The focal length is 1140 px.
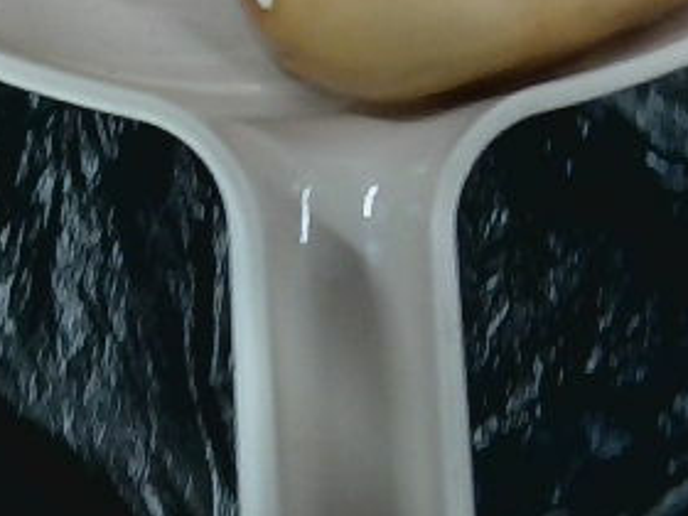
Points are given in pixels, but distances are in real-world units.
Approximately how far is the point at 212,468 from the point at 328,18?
256 mm

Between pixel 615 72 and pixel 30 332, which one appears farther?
pixel 30 332

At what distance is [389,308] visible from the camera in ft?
0.49

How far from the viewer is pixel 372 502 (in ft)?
0.48

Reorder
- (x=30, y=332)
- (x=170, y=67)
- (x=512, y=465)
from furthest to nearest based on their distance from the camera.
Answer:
1. (x=30, y=332)
2. (x=512, y=465)
3. (x=170, y=67)

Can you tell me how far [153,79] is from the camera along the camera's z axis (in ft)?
0.67

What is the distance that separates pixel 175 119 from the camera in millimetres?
153

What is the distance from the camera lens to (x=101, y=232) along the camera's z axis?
41.8 centimetres

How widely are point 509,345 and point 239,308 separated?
24.3 cm

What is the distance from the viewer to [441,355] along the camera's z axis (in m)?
0.15

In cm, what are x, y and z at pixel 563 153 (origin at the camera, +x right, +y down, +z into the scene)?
(7.0, -3.4, 37.3)

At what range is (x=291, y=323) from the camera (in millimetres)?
146

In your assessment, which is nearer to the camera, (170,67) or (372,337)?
(372,337)

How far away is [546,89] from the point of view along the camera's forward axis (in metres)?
0.17

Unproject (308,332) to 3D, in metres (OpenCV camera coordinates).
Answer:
(-0.005, 0.010, 0.147)

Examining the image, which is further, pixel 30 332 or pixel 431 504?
pixel 30 332

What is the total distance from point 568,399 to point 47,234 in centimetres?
19.6

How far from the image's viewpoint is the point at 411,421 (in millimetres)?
147

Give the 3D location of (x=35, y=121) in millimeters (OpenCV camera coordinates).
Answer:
(-115, -51, 419)

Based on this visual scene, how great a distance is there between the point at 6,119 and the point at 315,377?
0.30 metres

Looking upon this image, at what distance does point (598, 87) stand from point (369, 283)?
0.166 ft

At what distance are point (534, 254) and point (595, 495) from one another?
0.271 feet

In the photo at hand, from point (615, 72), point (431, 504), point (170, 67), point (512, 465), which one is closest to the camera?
point (431, 504)
